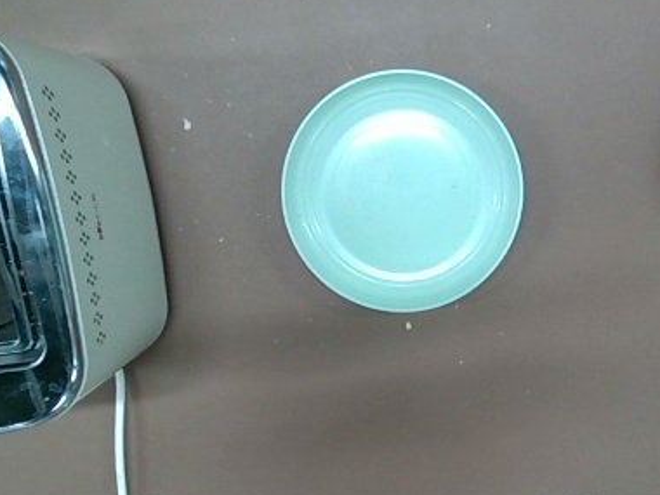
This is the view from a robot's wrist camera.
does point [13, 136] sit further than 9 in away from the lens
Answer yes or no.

Yes.

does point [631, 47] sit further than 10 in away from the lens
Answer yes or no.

Yes.

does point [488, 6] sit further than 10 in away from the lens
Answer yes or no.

Yes.

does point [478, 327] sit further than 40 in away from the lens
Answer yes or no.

No.

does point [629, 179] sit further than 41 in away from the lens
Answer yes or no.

No.

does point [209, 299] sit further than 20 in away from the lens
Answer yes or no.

Yes.

